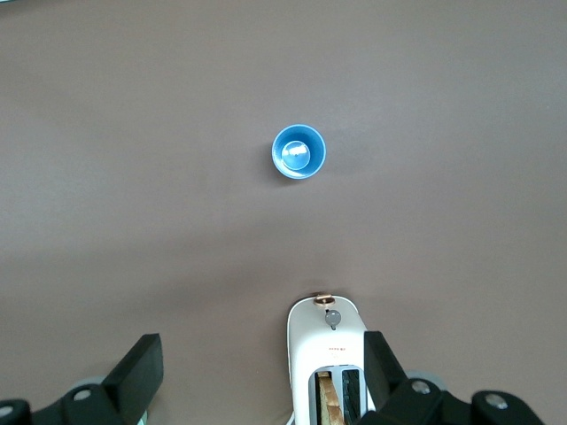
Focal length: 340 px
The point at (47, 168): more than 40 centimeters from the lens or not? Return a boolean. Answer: true
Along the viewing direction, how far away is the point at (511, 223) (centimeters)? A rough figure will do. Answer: 64
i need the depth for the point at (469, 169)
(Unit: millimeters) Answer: 629
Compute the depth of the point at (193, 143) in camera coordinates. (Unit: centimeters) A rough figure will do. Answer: 62
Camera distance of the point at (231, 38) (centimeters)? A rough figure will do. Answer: 60
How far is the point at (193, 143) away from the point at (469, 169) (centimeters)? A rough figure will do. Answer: 51
